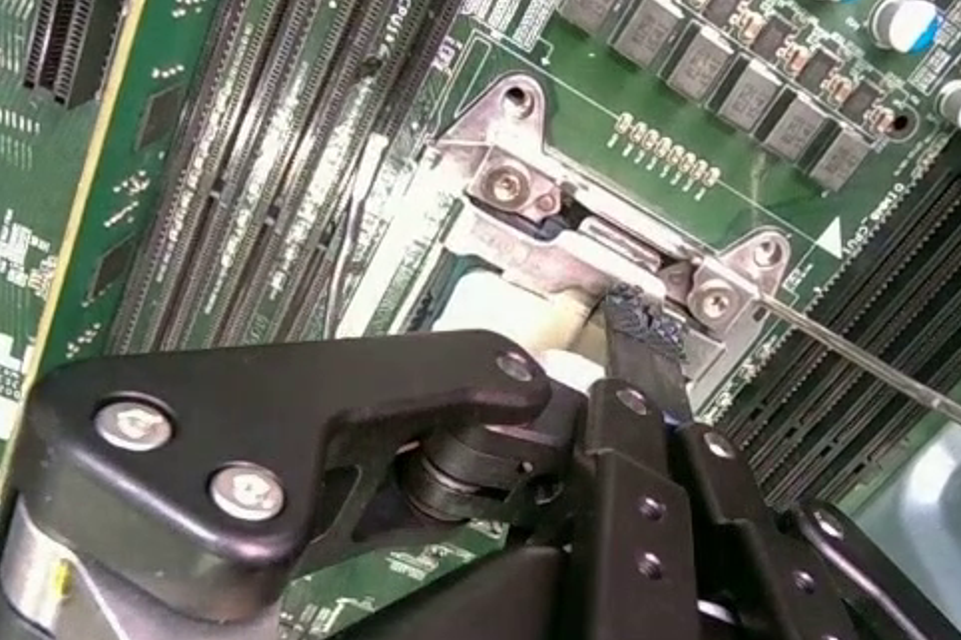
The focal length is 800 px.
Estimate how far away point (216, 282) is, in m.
0.152
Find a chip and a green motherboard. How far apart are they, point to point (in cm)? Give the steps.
Chip: pixel (652, 22), depth ~ 12.5 cm
Green motherboard: pixel (188, 132), depth ~ 13.6 cm
Gap across the image ~ 8.0 cm
Depth gap = 13.6 - 12.5 = 1.1 cm
Distance = sqrt(gap across the image**2 + depth gap**2) = sqrt(8.0**2 + 1.1**2) = 8.1 cm
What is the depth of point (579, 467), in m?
0.103
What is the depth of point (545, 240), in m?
0.146
